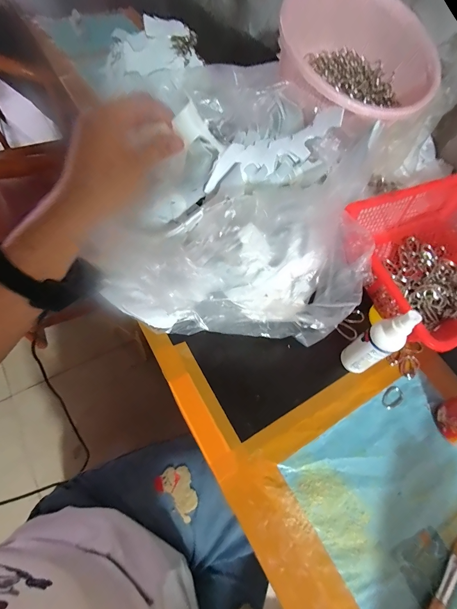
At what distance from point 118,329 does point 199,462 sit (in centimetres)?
78.9

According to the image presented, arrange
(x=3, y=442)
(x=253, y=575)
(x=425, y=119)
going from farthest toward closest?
(x=3, y=442) > (x=425, y=119) > (x=253, y=575)

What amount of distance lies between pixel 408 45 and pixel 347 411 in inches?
25.71

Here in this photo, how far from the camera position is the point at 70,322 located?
108.0 centimetres

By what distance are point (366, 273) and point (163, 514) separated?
1.421 ft

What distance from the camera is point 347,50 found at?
0.608 metres

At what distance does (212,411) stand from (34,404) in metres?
0.957

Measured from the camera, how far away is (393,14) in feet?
1.812

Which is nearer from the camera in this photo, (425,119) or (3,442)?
(425,119)

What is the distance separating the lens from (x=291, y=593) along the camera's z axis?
257 millimetres

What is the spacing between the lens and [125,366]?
1068mm

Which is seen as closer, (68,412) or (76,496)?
(76,496)

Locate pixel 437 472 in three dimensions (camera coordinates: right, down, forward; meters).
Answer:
(0.250, 0.204, 0.321)

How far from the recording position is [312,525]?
0.934 ft

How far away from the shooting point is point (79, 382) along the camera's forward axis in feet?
3.398

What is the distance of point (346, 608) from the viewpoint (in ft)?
0.826

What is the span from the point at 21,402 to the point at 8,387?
71mm

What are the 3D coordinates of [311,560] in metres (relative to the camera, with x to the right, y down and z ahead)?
(0.087, 0.269, 0.271)

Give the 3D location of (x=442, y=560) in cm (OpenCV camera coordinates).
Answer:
(22.6, 27.2, 27.4)

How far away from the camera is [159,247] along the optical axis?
1.388 ft

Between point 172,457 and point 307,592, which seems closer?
point 307,592

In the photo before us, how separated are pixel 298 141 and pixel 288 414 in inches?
16.22

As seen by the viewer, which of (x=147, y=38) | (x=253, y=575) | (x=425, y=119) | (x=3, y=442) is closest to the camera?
(x=253, y=575)
